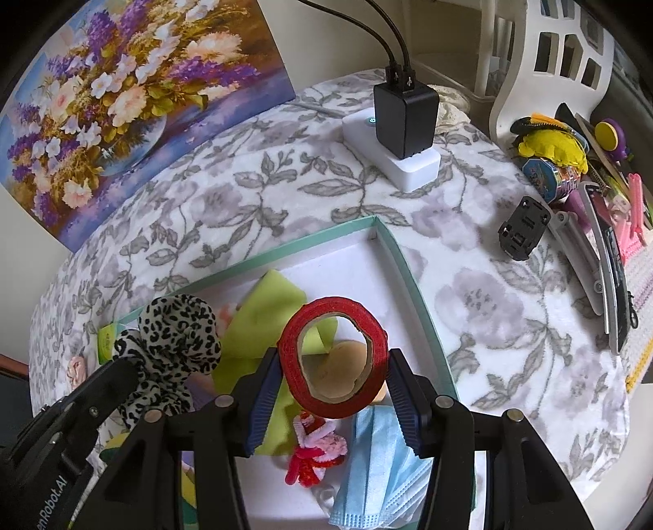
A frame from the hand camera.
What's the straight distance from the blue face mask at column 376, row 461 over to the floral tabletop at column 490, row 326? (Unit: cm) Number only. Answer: 12.9
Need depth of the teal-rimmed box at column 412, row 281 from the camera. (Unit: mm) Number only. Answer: 161
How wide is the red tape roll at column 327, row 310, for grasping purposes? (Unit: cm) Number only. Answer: 5.1
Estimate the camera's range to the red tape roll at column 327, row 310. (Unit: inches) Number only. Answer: 4.6
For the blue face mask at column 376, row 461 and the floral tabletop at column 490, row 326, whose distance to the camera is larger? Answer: floral tabletop
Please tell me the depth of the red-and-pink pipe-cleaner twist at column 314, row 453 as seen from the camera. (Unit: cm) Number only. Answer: 13.9
